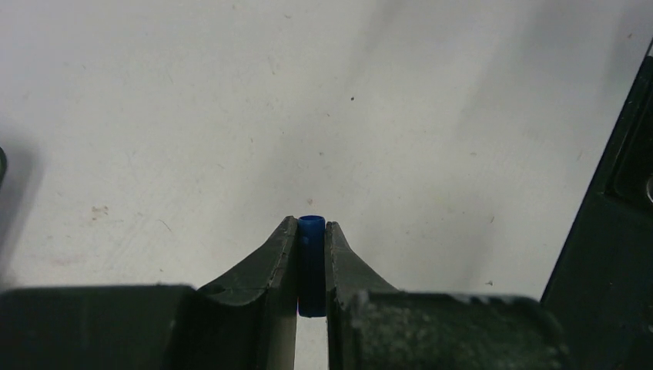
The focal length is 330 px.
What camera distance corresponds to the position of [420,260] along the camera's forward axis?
26.5 centimetres

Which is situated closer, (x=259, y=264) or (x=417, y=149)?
(x=259, y=264)

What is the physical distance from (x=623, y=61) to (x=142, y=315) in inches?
16.40

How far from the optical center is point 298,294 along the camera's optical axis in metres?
0.13

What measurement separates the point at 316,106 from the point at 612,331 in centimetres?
28.9

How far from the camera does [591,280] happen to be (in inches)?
9.93

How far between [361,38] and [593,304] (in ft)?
0.97

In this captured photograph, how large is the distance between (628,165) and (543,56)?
0.391ft

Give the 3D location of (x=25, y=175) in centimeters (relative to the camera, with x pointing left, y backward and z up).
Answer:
(27.5, -30.3, 1.3)

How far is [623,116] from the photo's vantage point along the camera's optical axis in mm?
286

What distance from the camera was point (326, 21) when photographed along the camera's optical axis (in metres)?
0.33

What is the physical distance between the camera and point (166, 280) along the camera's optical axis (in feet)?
0.89

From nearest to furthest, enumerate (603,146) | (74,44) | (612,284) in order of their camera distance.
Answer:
(612,284) < (603,146) < (74,44)

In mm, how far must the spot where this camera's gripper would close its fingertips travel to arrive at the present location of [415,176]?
159

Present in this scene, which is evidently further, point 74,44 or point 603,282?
point 74,44

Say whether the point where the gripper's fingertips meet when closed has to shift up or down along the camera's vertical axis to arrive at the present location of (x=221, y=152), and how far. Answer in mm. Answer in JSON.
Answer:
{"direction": "up", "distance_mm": 50}

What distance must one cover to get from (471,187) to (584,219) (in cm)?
9.1

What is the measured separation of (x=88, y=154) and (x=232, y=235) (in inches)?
6.31

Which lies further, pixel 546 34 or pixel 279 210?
pixel 546 34

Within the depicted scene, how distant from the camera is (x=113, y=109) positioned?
31.6 cm

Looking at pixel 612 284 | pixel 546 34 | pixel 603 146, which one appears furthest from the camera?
pixel 546 34

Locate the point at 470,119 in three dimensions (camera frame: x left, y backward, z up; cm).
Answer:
(-12.9, -29.4, 6.1)

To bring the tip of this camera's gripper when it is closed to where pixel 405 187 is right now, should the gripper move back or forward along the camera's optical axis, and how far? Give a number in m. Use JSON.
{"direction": "forward", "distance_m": 0.131}

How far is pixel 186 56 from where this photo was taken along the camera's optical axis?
32.8 cm

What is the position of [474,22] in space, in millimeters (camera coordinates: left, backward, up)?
(-146, -320, 161)

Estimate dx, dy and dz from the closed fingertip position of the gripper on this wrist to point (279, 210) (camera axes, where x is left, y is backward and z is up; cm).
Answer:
(3.3, -13.2, -0.1)

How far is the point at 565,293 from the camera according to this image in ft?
0.82
